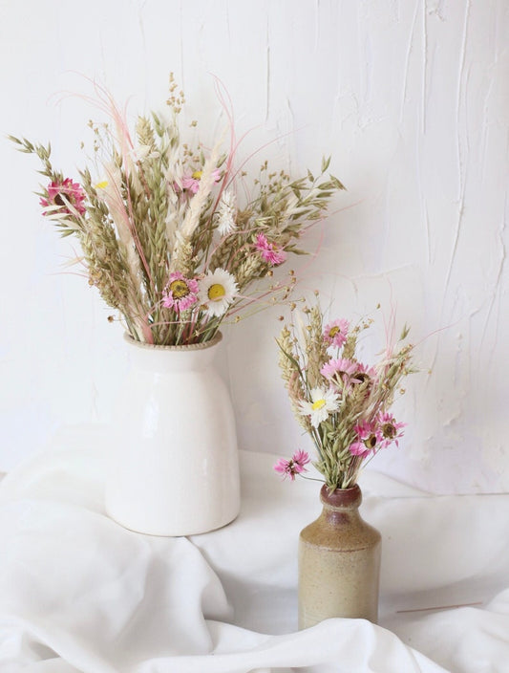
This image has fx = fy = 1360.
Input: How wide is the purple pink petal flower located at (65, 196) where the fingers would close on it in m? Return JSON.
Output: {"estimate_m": 0.04}
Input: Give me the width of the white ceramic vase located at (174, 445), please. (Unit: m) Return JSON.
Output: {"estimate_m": 0.11}
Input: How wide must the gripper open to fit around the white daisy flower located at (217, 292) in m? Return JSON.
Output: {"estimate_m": 0.04}
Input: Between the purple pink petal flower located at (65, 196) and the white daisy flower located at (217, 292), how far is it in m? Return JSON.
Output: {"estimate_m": 0.16}
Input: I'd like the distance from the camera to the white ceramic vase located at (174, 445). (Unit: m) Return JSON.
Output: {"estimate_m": 1.28}
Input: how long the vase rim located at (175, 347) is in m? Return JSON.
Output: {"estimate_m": 0.09}
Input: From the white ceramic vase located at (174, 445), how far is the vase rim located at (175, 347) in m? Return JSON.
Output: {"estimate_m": 0.09}
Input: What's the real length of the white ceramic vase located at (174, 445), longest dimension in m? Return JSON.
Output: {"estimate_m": 0.18}
